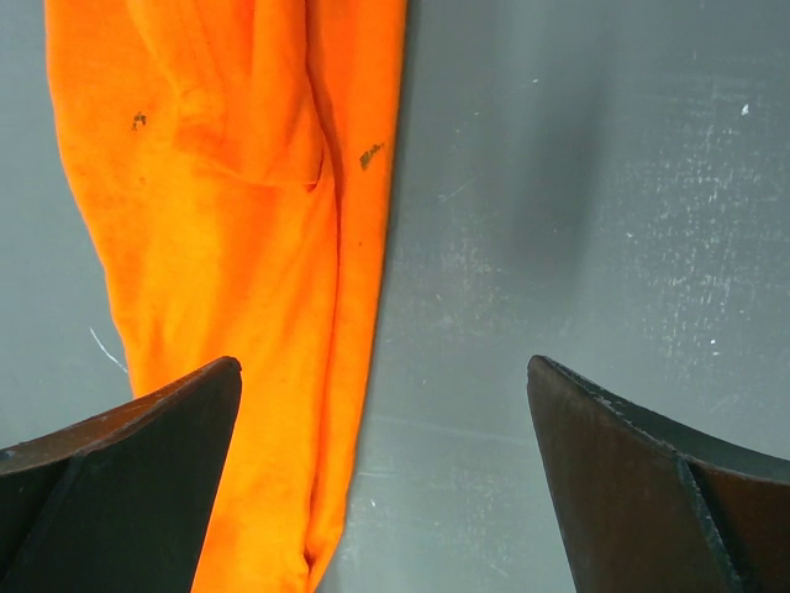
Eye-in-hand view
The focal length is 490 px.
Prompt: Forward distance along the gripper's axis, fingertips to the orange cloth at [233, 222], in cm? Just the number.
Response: 8.3

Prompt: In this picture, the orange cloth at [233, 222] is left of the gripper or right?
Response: left

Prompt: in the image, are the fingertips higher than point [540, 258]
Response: no

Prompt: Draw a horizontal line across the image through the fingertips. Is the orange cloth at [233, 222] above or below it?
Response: above

